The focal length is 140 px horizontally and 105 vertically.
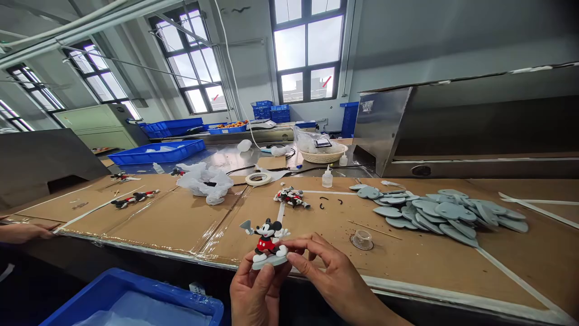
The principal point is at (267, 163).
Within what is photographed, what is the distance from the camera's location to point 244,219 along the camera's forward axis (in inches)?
16.39

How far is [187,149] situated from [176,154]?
12.6 centimetres

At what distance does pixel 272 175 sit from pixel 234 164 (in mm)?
335

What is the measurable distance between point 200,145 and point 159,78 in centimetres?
334.3

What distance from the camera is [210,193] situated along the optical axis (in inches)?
18.76

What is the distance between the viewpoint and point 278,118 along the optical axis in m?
2.749

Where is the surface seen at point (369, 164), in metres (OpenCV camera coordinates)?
(0.468, 0.009, 0.649)

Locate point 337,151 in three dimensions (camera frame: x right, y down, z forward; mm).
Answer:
(345, -77, 697)

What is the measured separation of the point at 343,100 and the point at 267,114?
1611mm

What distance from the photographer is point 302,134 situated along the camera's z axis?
0.792 m

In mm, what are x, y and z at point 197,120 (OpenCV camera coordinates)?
(-959, -772, 1934)

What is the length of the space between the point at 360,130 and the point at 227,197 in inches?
30.55

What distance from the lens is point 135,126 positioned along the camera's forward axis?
5.431ft

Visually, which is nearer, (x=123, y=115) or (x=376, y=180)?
(x=376, y=180)

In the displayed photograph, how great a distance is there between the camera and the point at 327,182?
513 mm

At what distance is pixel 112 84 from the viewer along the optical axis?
3078mm

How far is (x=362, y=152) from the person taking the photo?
711mm

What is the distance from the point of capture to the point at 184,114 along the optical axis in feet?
12.378

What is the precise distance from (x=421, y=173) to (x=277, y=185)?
0.529 meters
